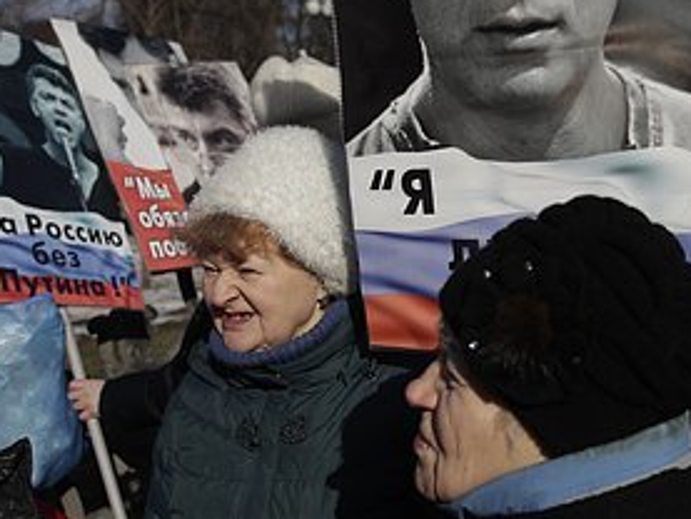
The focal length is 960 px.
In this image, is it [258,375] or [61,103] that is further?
[61,103]

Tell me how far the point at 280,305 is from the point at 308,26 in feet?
59.5

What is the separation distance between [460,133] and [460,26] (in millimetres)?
218

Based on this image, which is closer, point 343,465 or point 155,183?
point 343,465

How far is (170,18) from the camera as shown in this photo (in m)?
17.1

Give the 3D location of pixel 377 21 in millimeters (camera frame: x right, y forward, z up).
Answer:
(68, 2017, 503)

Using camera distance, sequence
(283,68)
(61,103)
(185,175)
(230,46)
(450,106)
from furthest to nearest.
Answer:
(230,46)
(185,175)
(61,103)
(283,68)
(450,106)

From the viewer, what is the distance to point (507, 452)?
121cm

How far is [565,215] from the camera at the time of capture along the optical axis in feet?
3.85

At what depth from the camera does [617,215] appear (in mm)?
1169

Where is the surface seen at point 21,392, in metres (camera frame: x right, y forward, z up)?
(-1.00, 3.26, -0.41)

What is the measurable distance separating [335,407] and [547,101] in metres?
0.77

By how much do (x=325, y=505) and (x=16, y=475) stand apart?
657 mm

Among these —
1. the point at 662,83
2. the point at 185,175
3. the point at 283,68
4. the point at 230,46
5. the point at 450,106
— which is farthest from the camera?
the point at 230,46

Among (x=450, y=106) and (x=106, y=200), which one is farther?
(x=106, y=200)

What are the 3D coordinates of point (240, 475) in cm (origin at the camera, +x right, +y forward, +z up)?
(-20, 201, -43)

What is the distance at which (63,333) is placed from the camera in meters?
3.51

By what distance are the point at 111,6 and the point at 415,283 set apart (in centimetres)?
1946

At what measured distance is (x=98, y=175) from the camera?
4326 mm

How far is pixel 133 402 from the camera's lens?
9.42 feet

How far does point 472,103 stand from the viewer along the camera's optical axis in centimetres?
187

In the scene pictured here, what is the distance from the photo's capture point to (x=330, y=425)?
78.6 inches

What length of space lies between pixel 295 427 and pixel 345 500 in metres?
0.18
